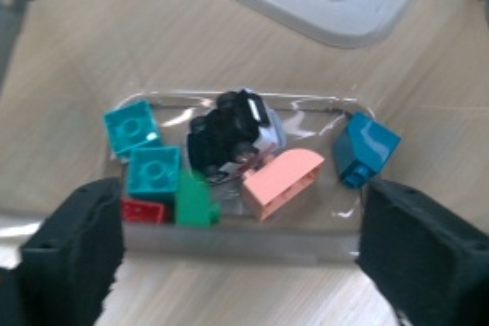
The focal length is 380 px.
Measured in 3D, the distance from the blue block at x=366, y=145 to the blue brick at x=132, y=131 is 15 cm.
The distance from the camera to the blue block at x=366, y=145 is 23 cm.
To fit around the blue block at x=366, y=145, the fingers should spread 3 cm.
